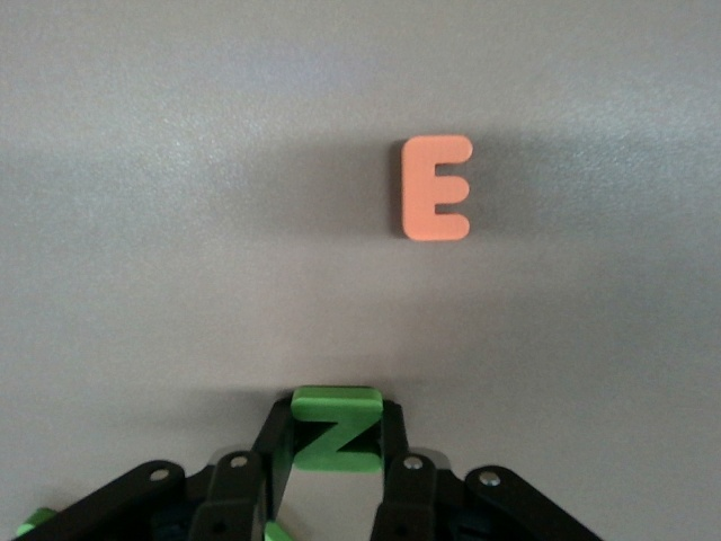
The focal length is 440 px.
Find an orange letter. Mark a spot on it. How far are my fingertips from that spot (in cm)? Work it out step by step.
Where the fingertips would meet: at (336, 440), depth ~ 16.4 cm
Orange letter: at (426, 191), depth ~ 13.4 cm
Forward = object depth - fingertip depth = 13.4 - 16.4 = -3.0 cm
Right of the fingertips ~ 2.9 cm
Down from the fingertips ~ -8.8 cm
Total distance = sqrt(forward**2 + right**2 + down**2) = sqrt((-3.0)**2 + 2.9**2 + (-8.8)**2) = 9.7 cm
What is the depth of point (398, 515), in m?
0.089
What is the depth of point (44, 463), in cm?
16.1
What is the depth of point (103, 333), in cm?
15.0
